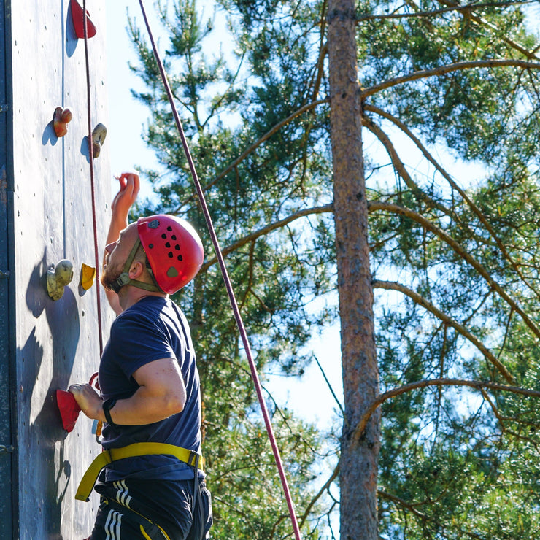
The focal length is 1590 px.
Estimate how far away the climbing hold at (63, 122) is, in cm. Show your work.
Edge pixels: (64, 108), (58, 137)
Real span ≈ 10.5 cm
Span in the image = √((64 - 58)² + (137 - 108)²) = 30 px
Distance from the camera = focal length · real span / span in the image = 1590 · 10.5 / 30 = 556.5 cm
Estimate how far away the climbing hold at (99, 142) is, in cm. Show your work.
Edge pixels: (104, 125), (93, 157)
Real span ≈ 14.1 cm
Span in the image = √((104 - 93)² + (157 - 125)²) = 34 px
Distance from the camera = focal length · real span / span in the image = 1590 · 14.1 / 34 = 659.4 cm
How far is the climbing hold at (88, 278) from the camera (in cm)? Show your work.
Edge pixels: (87, 264), (85, 291)
Real span ≈ 9.8 cm
Span in the image = √((87 - 85)² + (291 - 264)²) = 27 px
Distance from the camera = focal length · real span / span in the image = 1590 · 9.8 / 27 = 577.1 cm
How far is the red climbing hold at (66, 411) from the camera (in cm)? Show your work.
Edge pixels: (59, 389), (70, 432)
Real span ≈ 14.4 cm
Span in the image = √((70 - 59)² + (432 - 389)²) = 44 px
Distance from the camera = focal length · real span / span in the image = 1590 · 14.4 / 44 = 520.4 cm
